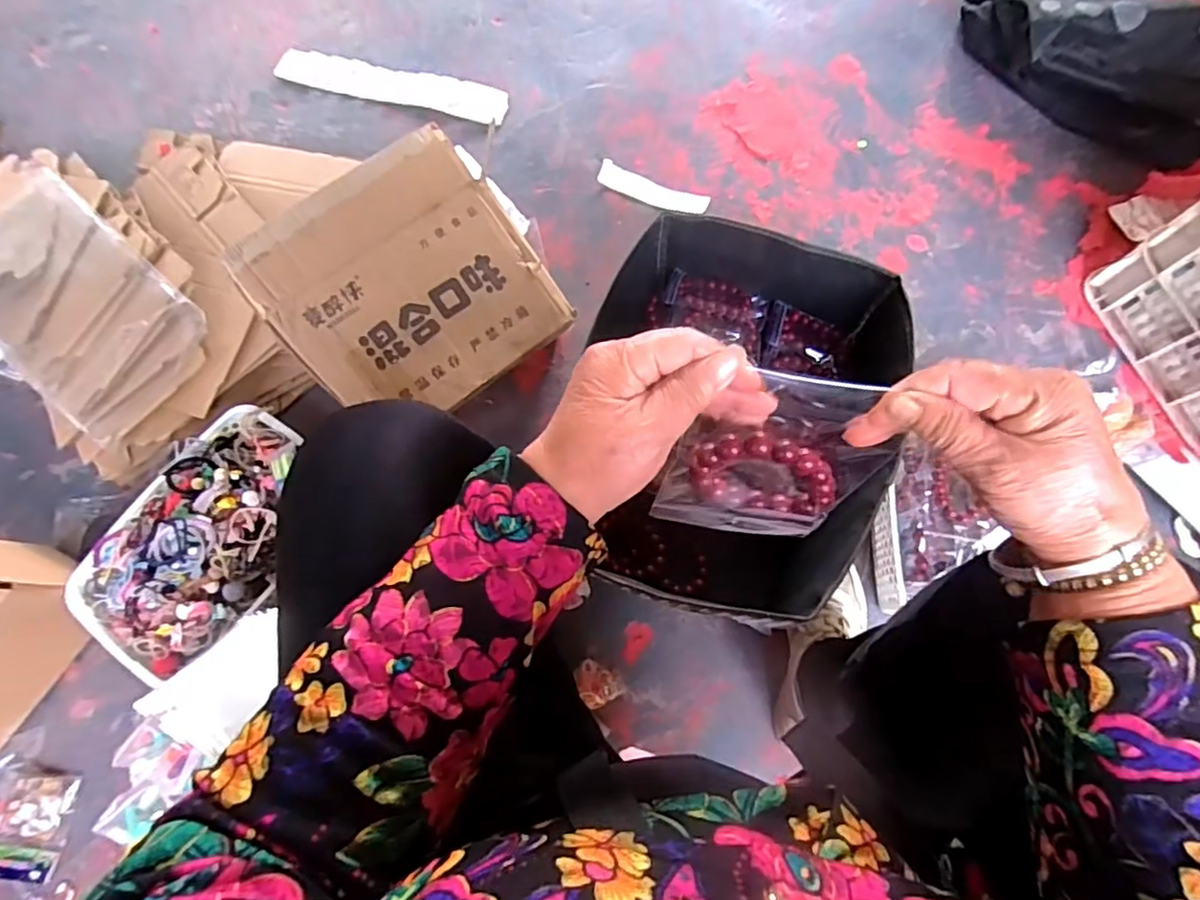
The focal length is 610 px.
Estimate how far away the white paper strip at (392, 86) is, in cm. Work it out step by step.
Opposite edges: (278, 61), (509, 109)
Real span ≈ 38.1 cm
Apparent span = √((509 - 278)² + (109 - 61)²) = 236 px
Distance = focal length · real span / apparent span = 610 · 38.1 / 236 = 98.5 cm
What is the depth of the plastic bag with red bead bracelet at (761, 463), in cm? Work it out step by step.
Opposite edges: (672, 453), (899, 452)
Real span ≈ 13.3 cm
Apparent span = √((899 - 672)² + (453 - 452)²) = 227 px
Distance = focal length · real span / apparent span = 610 · 13.3 / 227 = 35.7 cm
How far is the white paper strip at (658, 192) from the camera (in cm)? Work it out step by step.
Opposite edges: (599, 170), (706, 211)
Real span ≈ 17.4 cm
Apparent span = √((706 - 599)² + (211 - 170)²) = 115 px
Distance = focal length · real span / apparent span = 610 · 17.4 / 115 = 92.3 cm
